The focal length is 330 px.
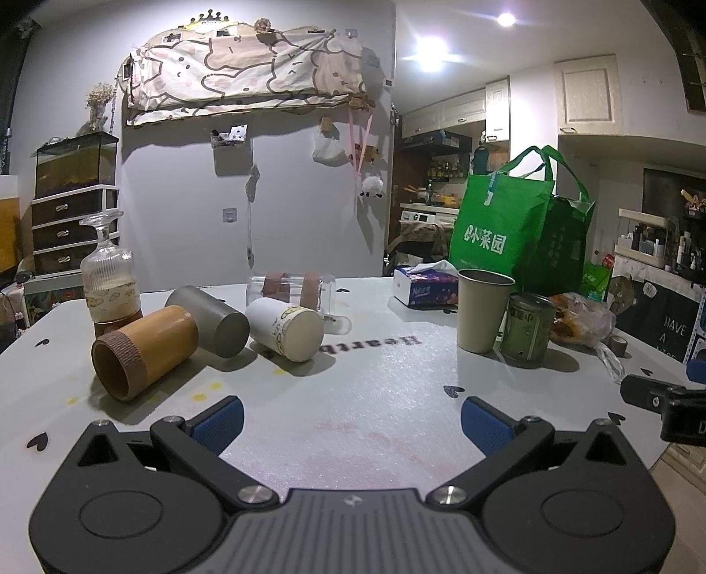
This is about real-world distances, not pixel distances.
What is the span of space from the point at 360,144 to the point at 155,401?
49.42 inches

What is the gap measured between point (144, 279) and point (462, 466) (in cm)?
133.1

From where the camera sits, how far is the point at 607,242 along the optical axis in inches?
66.22

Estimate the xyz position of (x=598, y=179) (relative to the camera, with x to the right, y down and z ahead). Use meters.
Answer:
(1.688, -0.971, 1.615)

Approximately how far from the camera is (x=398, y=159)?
3321 mm

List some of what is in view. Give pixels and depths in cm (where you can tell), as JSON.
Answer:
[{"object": "clear plastic cup", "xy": [293, 291]}, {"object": "white paper cup", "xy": [287, 329], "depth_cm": 36.4}, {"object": "grey metal cup", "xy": [209, 319], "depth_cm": 36.8}, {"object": "bamboo cup", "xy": [141, 350], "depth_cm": 27.8}, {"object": "green shopping bag", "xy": [512, 230], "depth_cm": 54.0}, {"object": "green tin", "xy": [527, 329], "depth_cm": 39.7}]

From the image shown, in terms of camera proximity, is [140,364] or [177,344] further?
[177,344]

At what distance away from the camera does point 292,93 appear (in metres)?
1.039

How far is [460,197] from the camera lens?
2.938m

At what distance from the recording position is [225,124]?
1.031m

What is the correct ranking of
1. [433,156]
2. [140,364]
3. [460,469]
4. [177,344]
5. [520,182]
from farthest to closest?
[433,156] → [520,182] → [177,344] → [140,364] → [460,469]

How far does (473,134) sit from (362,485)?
125.18 inches

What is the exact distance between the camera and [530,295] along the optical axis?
1.431ft

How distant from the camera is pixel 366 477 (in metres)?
0.230

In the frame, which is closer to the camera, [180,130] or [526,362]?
[526,362]

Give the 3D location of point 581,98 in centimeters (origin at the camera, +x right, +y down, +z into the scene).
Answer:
(126.6, -122.9, 115.6)

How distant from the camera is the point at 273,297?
1.524 ft

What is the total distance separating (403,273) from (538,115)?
71.63 inches
